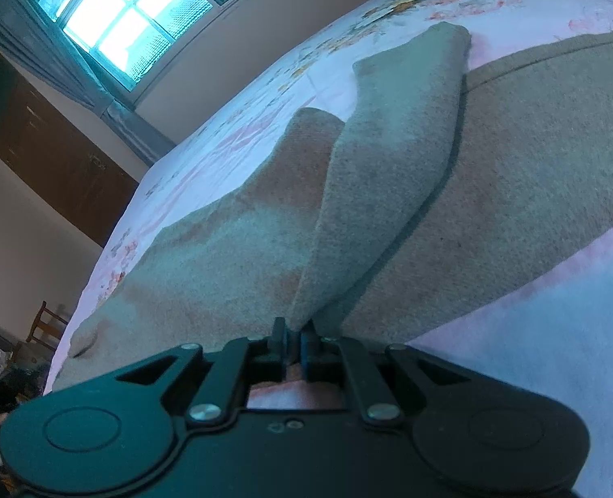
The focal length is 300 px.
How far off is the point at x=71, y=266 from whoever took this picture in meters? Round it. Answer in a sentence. The distance between the lens and the point at x=71, y=266 is 2.0 meters.
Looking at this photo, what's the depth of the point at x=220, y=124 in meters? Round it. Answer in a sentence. The photo places the point at x=220, y=124 at a depth of 0.8 meters.
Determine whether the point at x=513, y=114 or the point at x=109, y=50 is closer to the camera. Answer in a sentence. Out of the point at x=513, y=114 and the point at x=109, y=50, closest to the camera is the point at x=513, y=114.
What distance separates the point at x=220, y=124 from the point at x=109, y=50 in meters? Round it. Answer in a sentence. The point at x=109, y=50 lies at a distance from the point at x=220, y=124 of about 1.6 meters.
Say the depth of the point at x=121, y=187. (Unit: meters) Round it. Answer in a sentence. The point at x=121, y=187 has a depth from the camera of 1.9 meters.
